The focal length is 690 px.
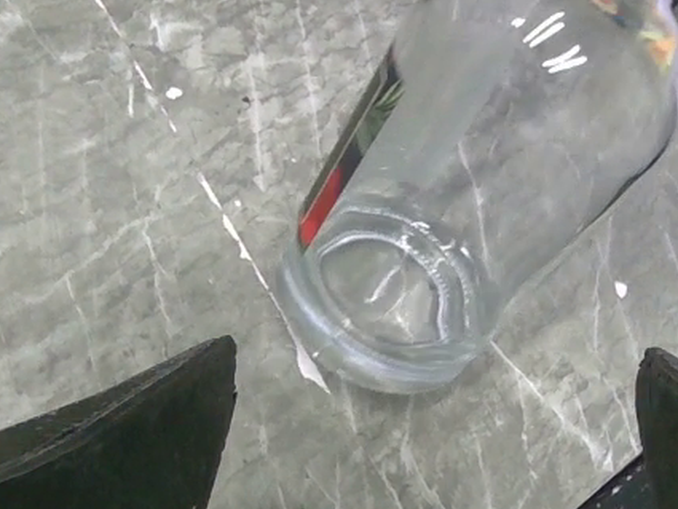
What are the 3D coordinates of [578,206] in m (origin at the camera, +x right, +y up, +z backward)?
(0.075, 0.015, -0.207)

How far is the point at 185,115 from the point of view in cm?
32.9

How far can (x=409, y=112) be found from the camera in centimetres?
21.0

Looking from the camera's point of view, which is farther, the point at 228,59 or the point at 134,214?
the point at 228,59

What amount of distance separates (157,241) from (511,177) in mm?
156

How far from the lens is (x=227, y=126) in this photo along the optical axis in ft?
1.091

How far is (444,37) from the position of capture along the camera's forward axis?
194mm

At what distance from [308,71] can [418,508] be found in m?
0.219

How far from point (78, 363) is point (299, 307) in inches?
3.27

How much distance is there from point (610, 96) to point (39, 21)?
0.257 m

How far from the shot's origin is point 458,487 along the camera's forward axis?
28.5 centimetres

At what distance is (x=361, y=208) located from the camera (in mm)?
242

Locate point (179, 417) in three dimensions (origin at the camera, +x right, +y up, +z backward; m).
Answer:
(-0.027, -0.028, -0.126)

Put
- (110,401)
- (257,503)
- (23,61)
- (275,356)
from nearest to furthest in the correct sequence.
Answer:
(110,401) < (257,503) < (275,356) < (23,61)

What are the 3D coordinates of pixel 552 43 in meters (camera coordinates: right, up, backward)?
(0.058, 0.058, -0.183)

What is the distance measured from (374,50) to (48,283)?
202mm

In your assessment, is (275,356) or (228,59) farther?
(228,59)

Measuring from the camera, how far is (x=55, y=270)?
0.284 metres

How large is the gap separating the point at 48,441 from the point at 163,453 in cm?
2.6

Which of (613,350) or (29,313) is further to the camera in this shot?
(613,350)

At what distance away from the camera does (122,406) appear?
10.9 centimetres

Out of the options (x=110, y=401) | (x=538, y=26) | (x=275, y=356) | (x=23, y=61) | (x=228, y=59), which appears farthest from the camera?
(x=228, y=59)

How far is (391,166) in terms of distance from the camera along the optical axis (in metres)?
0.225
